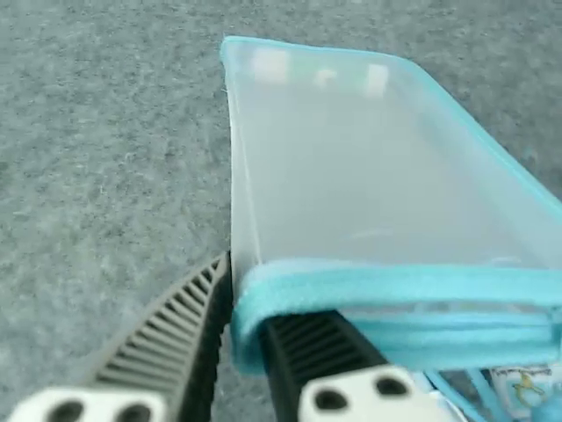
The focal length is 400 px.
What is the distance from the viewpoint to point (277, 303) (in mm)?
98

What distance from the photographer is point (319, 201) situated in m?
0.188

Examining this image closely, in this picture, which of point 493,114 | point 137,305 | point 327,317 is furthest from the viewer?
point 493,114

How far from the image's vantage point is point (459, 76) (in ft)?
0.809

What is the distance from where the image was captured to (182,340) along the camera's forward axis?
0.090 meters

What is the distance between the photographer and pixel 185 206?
19.3 cm

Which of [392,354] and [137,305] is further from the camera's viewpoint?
[137,305]

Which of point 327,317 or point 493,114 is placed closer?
point 327,317

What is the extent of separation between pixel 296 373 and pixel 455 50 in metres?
0.245

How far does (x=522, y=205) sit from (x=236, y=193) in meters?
0.142

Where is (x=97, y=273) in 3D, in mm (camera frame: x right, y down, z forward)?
(-78, 28, 177)

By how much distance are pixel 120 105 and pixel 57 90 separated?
0.113 feet

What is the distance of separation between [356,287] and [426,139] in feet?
0.474

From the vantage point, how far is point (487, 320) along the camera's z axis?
0.110 metres

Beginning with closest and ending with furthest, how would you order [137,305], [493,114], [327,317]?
1. [327,317]
2. [137,305]
3. [493,114]

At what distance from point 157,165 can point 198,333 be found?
0.127m

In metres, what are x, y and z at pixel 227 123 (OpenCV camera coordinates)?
(-0.025, -0.047, 0.215)

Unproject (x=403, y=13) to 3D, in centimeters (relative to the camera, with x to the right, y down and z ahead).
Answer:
(8.4, -12.8, 26.1)

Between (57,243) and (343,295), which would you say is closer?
(343,295)

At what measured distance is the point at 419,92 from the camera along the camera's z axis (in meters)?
0.237

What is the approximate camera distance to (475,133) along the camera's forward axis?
0.732ft

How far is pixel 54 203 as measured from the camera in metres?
0.189

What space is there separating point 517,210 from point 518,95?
89 mm
